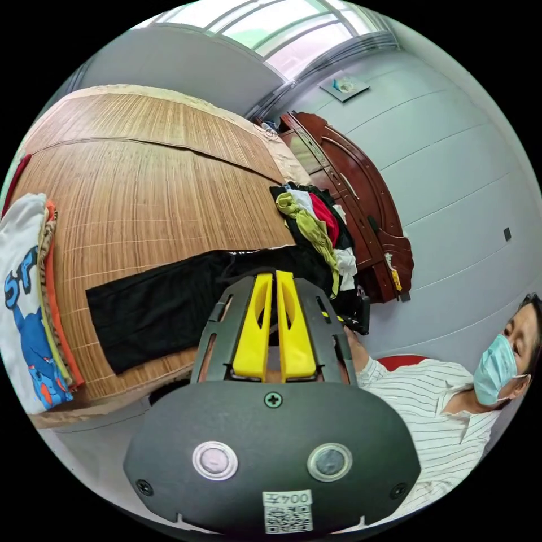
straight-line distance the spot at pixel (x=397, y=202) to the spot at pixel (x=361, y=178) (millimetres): 478
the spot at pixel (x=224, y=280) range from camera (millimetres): 488
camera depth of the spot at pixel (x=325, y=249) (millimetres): 984
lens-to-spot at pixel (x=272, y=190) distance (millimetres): 969
